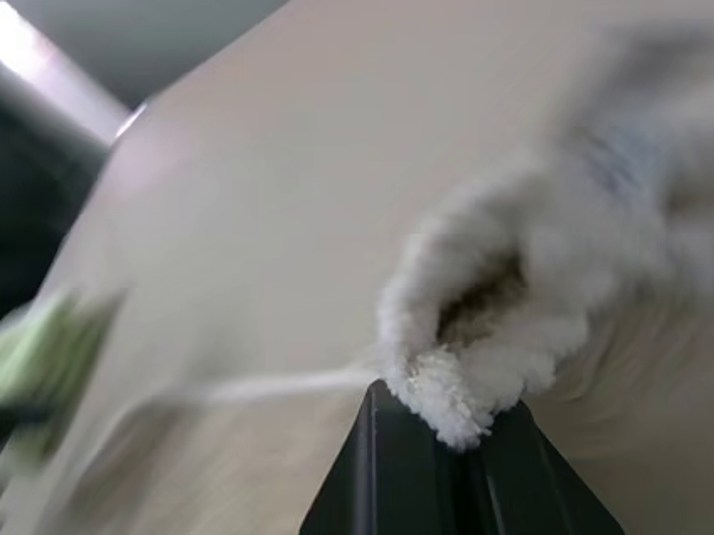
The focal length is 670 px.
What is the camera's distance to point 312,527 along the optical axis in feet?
0.21

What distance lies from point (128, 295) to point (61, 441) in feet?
0.43

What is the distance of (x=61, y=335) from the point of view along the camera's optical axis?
0.57 m

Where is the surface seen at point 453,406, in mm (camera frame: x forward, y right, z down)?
(70, 10, 15)

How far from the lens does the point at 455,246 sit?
82 mm

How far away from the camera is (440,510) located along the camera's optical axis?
0.201ft

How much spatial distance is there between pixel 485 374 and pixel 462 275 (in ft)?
0.04

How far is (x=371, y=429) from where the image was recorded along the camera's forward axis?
70mm

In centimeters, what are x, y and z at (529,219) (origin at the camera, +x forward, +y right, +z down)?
(8.2, 2.1, -0.6)

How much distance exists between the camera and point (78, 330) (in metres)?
0.58

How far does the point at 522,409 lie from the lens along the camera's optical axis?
0.235ft

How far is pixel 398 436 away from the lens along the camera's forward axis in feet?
0.23

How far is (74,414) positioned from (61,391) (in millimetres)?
55

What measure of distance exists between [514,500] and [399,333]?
2.3cm

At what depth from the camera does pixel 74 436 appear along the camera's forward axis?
482mm

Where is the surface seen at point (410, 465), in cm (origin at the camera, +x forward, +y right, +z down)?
(6.5, 0.5, 2.0)
